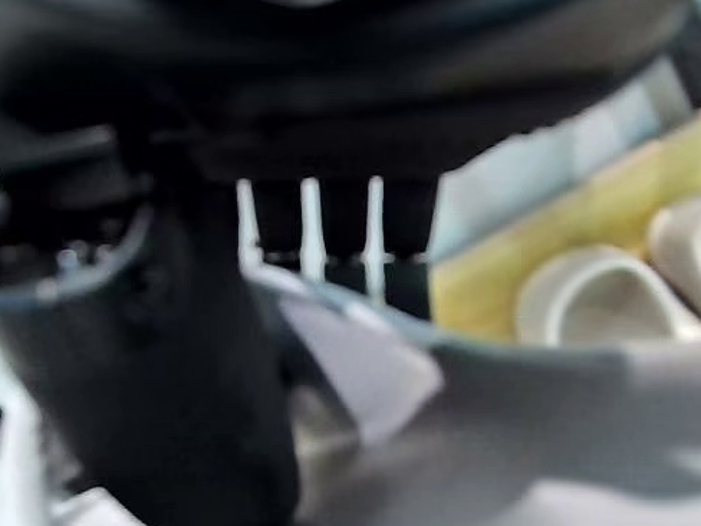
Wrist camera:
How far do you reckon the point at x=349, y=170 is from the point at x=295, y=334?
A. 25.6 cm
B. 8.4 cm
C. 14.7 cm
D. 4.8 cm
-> D.
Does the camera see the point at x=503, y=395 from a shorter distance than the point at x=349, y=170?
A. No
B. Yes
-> A.
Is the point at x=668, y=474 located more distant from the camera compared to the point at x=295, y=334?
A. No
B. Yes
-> A.
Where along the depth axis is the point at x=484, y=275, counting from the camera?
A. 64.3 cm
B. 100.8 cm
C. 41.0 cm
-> C.
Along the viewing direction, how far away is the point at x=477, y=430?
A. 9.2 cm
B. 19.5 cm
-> A.
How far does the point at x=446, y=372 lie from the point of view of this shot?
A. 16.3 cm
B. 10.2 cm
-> B.
